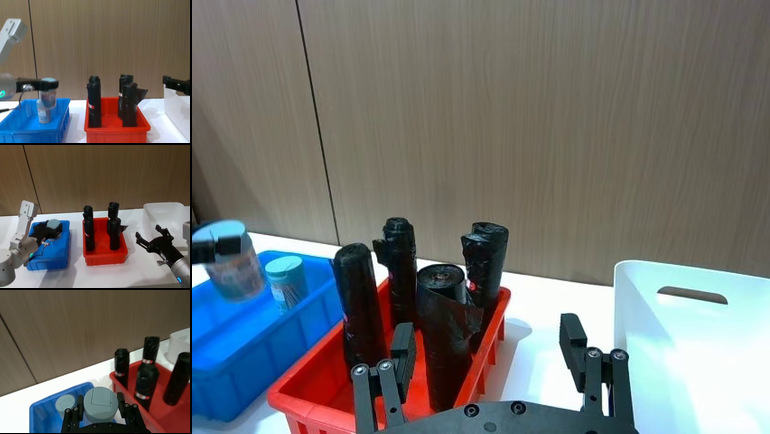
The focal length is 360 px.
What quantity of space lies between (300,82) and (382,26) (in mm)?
201

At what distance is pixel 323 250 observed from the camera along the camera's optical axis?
0.74 meters

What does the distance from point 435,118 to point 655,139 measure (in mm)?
343

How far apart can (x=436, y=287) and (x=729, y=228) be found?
1.492ft

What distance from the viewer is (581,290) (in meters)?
0.60

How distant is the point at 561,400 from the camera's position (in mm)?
397

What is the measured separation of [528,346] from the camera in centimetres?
47.7

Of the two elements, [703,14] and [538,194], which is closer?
[703,14]

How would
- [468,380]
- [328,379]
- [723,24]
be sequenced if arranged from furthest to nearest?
1. [723,24]
2. [328,379]
3. [468,380]

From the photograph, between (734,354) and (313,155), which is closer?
(734,354)

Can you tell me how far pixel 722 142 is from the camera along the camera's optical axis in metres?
0.48

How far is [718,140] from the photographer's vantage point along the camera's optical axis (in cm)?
48.4

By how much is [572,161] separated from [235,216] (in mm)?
772

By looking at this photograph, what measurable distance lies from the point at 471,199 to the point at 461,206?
2.5 centimetres

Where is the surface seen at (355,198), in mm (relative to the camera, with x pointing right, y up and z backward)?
(-248, 38, -707)

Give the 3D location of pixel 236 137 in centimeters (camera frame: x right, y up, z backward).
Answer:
(-51.2, 16.7, -74.3)

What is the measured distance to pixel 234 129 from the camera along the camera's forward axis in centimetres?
73.6

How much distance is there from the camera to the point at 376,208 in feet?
2.29

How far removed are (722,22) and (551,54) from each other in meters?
0.21

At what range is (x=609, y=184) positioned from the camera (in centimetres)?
54.9

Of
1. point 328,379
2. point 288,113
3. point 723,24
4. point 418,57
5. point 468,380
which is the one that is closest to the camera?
point 468,380

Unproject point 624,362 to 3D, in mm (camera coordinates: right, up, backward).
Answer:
(54, -54, -133)

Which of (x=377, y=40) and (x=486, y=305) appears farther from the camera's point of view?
(x=377, y=40)
